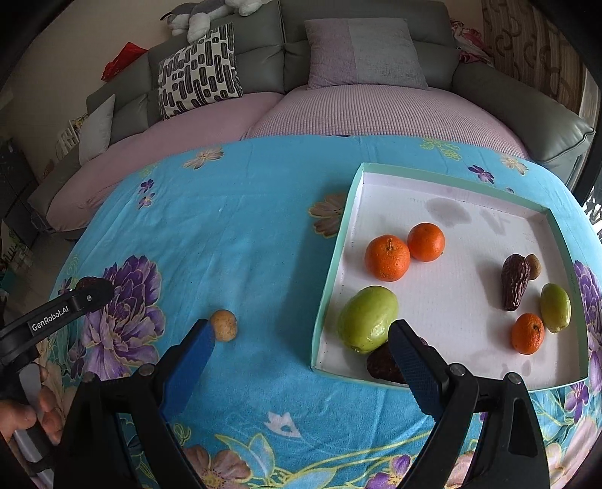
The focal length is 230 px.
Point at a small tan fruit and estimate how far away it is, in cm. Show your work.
Location: (224, 325)
Edges: (219, 309), (230, 341)
Size in the image = sqrt((230 - 219)**2 + (341 - 309)**2) = 34 px
Real size ~ 2.7 cm
Depth = focal length * real size / size in the image = 230 * 2.7 / 34 = 18.3 cm
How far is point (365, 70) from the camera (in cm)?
52.7
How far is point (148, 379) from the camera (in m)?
0.06
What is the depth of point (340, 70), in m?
0.55
